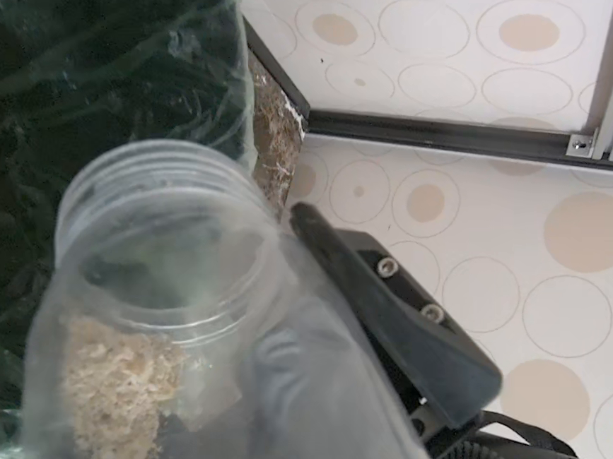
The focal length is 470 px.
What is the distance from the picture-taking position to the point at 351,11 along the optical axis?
58.9 centimetres

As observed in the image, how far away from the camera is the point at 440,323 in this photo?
144mm

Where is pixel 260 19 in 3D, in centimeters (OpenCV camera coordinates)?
(-6.2, -25.2, 65.2)

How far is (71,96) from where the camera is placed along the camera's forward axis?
268 millimetres

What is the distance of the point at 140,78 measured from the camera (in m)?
0.243

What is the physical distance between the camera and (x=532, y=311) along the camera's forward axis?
26.56 inches

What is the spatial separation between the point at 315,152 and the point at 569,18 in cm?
44.4

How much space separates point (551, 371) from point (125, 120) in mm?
627

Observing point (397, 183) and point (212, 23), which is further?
point (397, 183)

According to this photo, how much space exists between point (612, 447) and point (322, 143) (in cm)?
60.6

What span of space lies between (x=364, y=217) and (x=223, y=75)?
0.601 metres

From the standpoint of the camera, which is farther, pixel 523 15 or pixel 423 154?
pixel 423 154

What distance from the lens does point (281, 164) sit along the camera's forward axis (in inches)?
29.85

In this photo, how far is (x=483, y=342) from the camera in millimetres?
688

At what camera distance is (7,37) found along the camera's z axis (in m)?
0.278

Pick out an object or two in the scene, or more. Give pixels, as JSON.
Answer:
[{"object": "tilted jar", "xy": [196, 417]}]

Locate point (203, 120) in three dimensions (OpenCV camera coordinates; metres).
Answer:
(-0.050, -0.048, 0.235)
